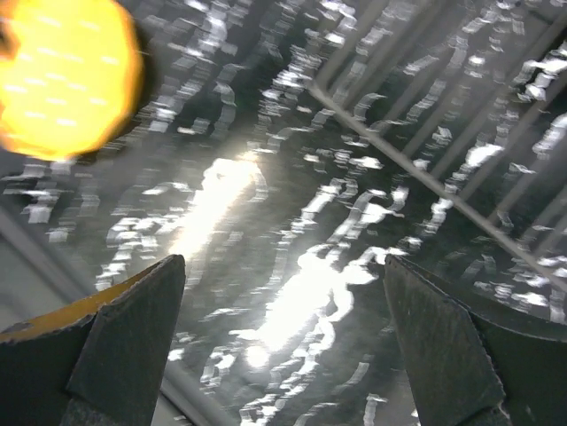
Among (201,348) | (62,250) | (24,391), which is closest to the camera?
(24,391)

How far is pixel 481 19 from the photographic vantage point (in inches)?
12.25

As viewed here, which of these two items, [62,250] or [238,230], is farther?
[62,250]

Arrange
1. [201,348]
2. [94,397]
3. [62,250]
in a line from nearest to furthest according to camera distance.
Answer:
1. [94,397]
2. [201,348]
3. [62,250]

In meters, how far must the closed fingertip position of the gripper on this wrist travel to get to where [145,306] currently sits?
0.060

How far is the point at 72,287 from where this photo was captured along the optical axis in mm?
395

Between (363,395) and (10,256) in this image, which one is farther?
(10,256)

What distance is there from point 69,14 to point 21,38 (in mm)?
64

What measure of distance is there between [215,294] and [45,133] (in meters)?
0.267

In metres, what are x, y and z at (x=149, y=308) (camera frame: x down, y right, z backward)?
(0.029, -0.044, -0.111)

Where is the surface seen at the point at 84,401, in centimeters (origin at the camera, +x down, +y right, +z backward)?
(4.1, -4.5, -7.6)

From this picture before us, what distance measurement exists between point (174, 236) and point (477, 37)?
1.153 feet

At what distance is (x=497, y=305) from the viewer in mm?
89

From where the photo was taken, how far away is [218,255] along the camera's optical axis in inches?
14.20

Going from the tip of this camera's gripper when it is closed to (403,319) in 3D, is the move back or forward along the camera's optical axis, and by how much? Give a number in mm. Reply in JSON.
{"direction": "back", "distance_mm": 24}

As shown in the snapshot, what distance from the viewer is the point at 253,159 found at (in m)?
0.353

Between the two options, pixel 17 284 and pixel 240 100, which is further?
pixel 17 284

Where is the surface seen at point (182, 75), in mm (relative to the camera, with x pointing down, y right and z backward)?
(-149, -112, -366)

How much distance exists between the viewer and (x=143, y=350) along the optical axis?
4.17 inches

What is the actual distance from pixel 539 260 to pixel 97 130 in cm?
45.5

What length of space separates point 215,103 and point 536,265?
34.1 cm

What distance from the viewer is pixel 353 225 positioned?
1.097 ft

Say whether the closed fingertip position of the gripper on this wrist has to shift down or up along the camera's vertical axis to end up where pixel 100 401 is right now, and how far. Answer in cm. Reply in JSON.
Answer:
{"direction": "down", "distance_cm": 2.5}

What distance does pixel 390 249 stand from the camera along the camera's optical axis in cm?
32.8

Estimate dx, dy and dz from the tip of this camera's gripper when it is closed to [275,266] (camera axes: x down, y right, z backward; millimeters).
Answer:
(31, -10, -200)

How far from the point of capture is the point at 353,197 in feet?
1.097

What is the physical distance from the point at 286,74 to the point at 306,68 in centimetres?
2.1
